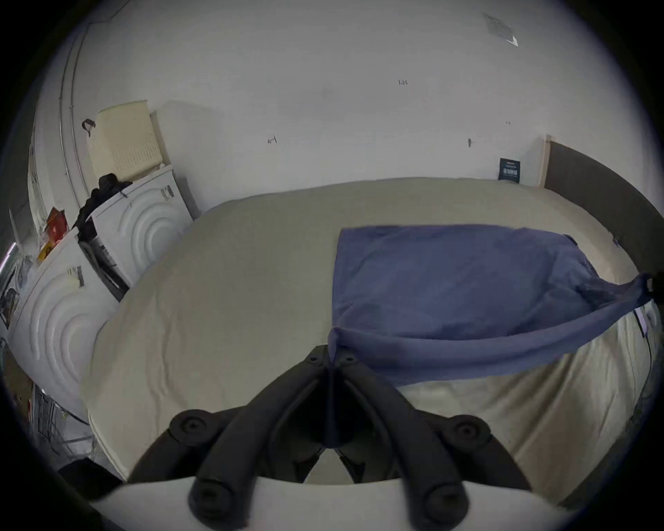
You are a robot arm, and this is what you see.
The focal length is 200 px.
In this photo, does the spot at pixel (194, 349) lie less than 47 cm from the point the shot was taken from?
yes
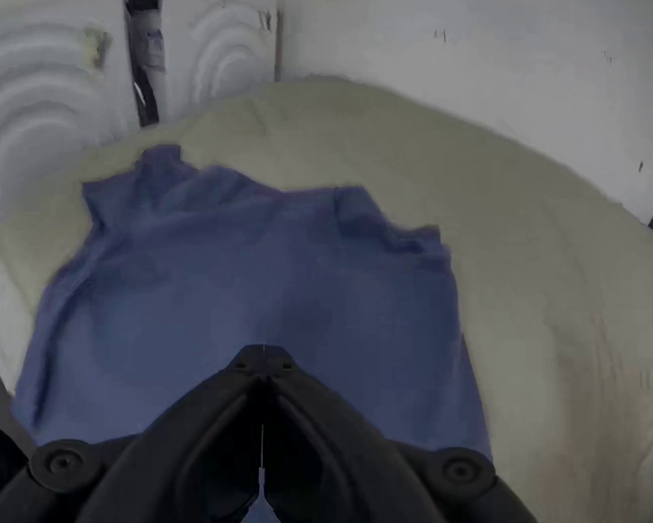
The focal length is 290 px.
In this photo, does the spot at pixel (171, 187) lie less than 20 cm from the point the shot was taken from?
no
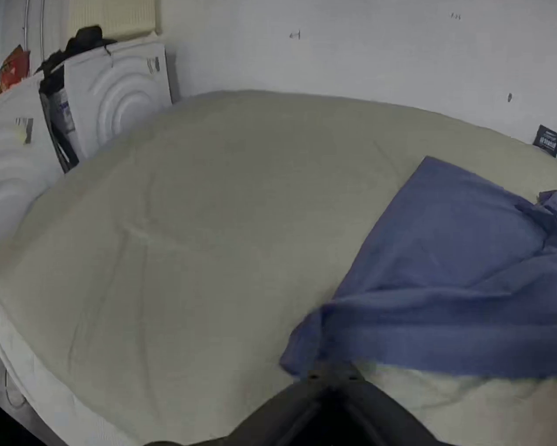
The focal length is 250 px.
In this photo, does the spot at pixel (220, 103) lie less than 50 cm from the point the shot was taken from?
no
